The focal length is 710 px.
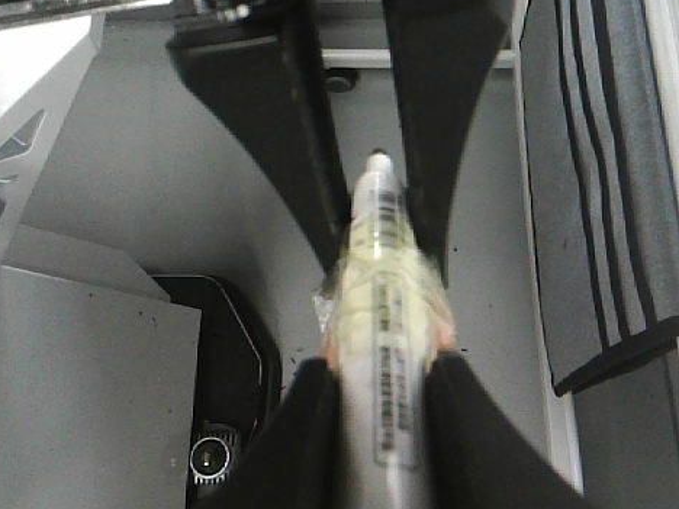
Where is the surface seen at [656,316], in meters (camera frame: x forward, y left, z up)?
(0.420, -0.190, -0.037)

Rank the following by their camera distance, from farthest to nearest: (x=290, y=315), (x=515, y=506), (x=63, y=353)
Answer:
(x=290, y=315)
(x=63, y=353)
(x=515, y=506)

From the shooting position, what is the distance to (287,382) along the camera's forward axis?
1109mm

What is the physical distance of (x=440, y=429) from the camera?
0.312ft

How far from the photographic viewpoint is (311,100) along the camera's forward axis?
0.443ft

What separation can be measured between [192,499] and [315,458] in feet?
2.866

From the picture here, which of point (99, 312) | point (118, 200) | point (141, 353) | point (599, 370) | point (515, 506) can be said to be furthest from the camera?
point (118, 200)

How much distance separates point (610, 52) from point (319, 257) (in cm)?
40.6

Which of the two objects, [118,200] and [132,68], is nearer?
[118,200]

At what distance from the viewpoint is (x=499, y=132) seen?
122.1 cm

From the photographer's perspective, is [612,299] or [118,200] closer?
[612,299]

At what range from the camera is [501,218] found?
1174 mm

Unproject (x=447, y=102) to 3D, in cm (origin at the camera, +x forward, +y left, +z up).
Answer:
(13.1, -2.0, 2.9)

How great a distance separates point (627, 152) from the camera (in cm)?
45.5

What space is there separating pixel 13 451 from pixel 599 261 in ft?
1.618

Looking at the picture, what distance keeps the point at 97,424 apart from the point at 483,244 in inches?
26.44

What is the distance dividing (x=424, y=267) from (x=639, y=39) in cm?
38.1

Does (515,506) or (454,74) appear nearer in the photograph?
(515,506)

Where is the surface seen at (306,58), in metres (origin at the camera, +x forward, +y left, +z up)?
(0.136, 0.006, 0.038)

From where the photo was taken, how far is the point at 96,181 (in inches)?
48.48

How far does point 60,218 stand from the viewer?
3.981ft

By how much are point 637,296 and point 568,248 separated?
13.9cm

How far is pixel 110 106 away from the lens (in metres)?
1.275
